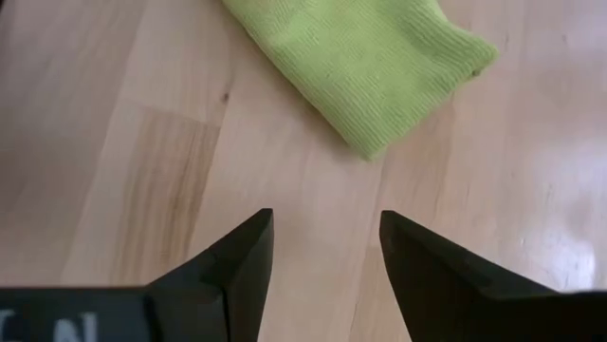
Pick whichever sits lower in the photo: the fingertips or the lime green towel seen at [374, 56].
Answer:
the fingertips
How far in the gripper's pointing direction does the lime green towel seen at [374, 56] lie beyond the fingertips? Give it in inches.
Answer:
2.6 in
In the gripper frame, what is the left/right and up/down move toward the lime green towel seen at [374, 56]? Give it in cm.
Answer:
right: 2.4 cm and up: 5.6 cm
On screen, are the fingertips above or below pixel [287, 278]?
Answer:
above
